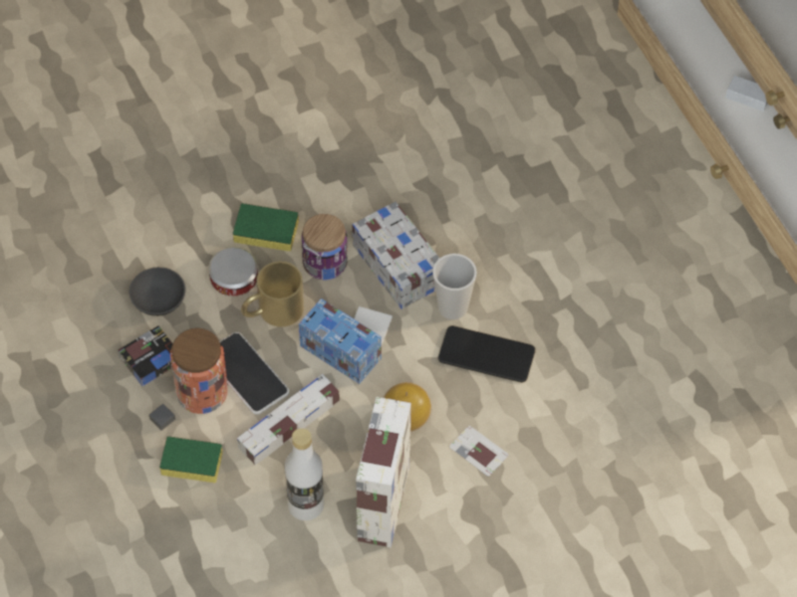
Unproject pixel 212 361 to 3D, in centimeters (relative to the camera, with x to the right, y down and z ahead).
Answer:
(-30.4, 10.3, 372.0)

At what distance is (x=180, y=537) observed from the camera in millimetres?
3714

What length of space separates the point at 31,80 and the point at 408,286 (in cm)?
85.5

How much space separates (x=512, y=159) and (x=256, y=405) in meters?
0.683

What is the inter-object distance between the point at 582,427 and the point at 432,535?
32.4 cm

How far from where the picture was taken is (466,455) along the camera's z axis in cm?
379.8

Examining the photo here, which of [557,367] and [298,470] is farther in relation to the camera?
[557,367]

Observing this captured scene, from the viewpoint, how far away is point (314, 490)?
3.651 metres

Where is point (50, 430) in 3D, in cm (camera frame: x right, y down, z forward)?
(-58.4, 22.1, 381.9)

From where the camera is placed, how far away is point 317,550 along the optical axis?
12.149ft

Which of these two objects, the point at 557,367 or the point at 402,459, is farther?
the point at 557,367

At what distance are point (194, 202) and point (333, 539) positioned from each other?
0.716 meters

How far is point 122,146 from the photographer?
4.133 m

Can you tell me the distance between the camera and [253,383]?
386.0 cm

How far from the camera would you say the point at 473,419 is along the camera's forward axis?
3835 mm

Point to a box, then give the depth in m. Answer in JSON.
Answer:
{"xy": [397, 254], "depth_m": 3.930}

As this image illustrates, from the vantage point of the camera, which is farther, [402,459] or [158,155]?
[158,155]

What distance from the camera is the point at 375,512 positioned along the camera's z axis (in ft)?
11.849
